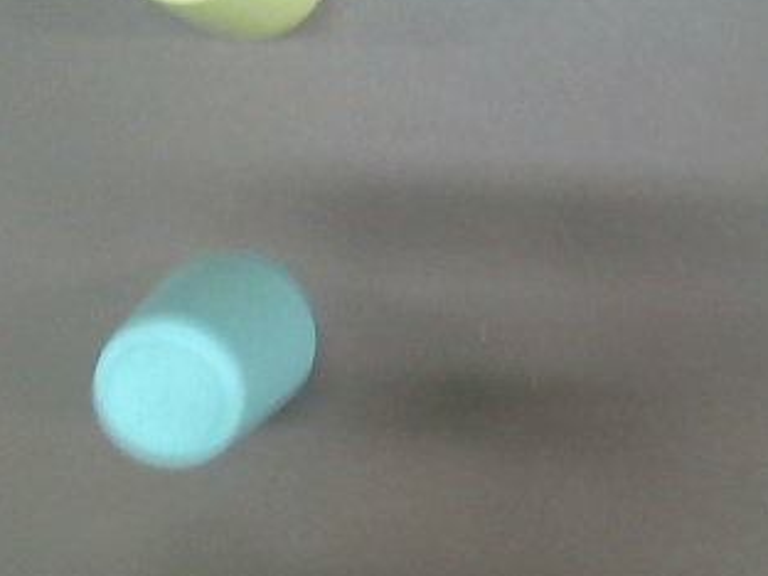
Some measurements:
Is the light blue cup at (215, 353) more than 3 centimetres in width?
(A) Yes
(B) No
(A)

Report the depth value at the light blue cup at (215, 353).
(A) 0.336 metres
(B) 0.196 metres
(A)

